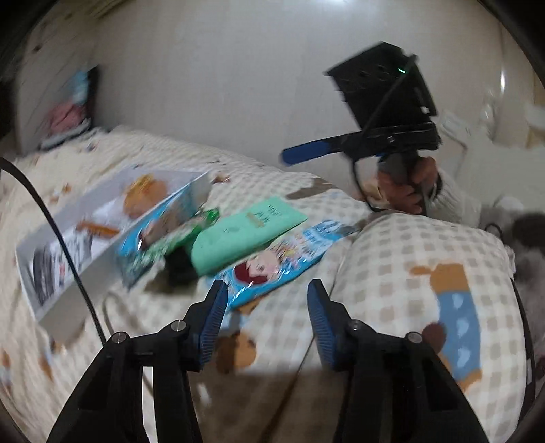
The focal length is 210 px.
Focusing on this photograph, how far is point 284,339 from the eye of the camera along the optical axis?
120mm

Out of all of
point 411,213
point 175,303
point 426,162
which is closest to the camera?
point 175,303

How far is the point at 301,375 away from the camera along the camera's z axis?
0.321 ft

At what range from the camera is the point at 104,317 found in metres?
0.12

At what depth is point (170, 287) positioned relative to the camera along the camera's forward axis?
0.15m

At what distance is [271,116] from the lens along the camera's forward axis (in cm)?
72.1

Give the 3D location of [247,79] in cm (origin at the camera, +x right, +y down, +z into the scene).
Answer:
(-7.7, -60.1, 65.8)

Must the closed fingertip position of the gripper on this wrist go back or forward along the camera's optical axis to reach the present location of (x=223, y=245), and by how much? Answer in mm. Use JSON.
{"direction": "forward", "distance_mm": 48}

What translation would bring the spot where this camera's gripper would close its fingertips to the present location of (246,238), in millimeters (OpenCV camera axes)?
(-18, -30, 57)

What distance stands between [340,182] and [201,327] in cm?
79.8

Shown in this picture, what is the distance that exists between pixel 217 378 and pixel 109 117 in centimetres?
168.2

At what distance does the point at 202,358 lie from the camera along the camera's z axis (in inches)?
2.50

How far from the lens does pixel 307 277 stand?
0.528ft

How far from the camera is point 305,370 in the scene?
99 mm

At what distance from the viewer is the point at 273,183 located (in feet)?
0.94

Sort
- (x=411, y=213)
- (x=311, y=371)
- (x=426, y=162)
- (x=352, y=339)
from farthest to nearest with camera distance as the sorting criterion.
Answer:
(x=411, y=213)
(x=426, y=162)
(x=311, y=371)
(x=352, y=339)

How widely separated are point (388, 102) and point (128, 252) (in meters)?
0.27

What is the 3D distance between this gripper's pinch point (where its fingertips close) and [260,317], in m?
0.03

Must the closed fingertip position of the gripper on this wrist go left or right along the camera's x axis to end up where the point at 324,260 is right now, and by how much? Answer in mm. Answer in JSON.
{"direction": "right", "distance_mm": 48}

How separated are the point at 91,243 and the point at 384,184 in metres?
0.37

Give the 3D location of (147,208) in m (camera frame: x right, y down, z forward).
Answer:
(-0.150, -0.030, 0.230)

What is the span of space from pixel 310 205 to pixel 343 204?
4.3 centimetres

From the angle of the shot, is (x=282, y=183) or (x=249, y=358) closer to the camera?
(x=249, y=358)

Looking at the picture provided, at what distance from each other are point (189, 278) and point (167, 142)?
57.1 cm

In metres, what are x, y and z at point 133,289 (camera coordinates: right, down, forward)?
(-0.111, 0.048, 0.144)

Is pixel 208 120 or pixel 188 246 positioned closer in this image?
pixel 188 246

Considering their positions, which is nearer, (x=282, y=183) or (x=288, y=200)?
(x=288, y=200)
